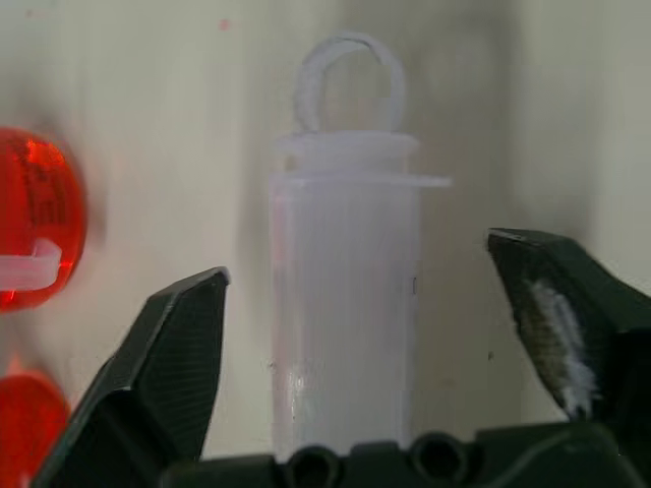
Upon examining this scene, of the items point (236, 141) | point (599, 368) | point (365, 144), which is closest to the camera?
point (599, 368)

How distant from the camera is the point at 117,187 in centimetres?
16.4

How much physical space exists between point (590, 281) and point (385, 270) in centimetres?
4.1

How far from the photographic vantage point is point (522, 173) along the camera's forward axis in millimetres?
102

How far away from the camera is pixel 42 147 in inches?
6.61

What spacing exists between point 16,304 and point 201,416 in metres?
0.132

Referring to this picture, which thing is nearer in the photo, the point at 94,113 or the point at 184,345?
the point at 184,345

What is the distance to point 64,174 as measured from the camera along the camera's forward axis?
0.169 metres

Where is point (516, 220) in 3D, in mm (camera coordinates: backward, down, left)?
(-102, -6, -50)

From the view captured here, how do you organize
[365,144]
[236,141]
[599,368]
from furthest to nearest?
[236,141]
[365,144]
[599,368]

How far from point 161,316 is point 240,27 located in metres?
0.106

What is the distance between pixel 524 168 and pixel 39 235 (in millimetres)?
172

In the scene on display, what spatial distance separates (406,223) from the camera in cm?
9.5

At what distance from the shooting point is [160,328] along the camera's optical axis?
2.76 inches

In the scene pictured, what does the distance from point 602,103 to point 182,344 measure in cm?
11.0

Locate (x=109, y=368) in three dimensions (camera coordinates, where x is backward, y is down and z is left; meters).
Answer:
(-0.064, 0.020, 0.034)

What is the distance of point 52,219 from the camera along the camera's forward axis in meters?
0.160

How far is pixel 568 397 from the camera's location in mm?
70

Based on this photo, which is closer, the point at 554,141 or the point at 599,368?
the point at 599,368

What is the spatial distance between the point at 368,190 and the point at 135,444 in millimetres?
66

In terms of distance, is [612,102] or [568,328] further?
[612,102]

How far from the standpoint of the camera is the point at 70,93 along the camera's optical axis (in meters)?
0.175

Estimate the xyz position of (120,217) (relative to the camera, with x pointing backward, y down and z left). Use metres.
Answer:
(-0.164, -0.011, 0.082)
